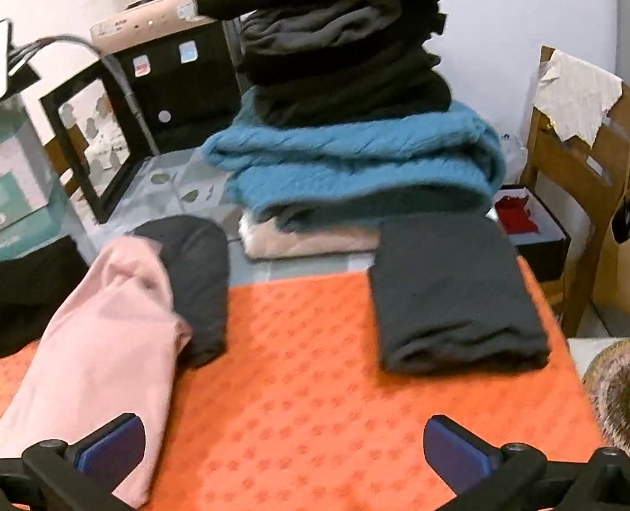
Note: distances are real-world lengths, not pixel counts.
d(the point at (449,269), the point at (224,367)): 24.2 cm
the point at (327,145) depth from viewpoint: 44.2 cm
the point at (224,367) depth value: 41.2 cm
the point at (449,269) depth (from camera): 40.3 cm
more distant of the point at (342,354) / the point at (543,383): the point at (342,354)
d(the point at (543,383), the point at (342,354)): 19.4 cm
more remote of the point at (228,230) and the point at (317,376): the point at (228,230)
